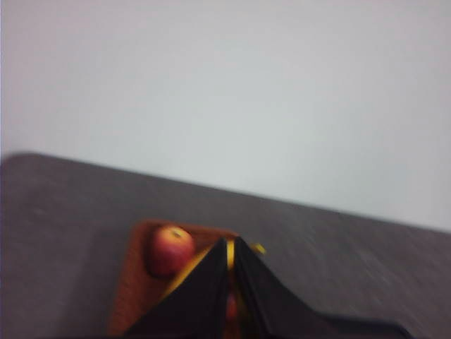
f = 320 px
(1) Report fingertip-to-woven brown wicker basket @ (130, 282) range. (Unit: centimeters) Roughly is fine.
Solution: 35 cm
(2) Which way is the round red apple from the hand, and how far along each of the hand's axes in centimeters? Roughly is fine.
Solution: left by 9 cm, then down by 21 cm, then forward by 30 cm
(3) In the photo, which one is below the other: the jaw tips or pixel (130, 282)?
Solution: pixel (130, 282)
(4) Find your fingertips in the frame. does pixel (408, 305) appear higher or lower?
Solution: lower
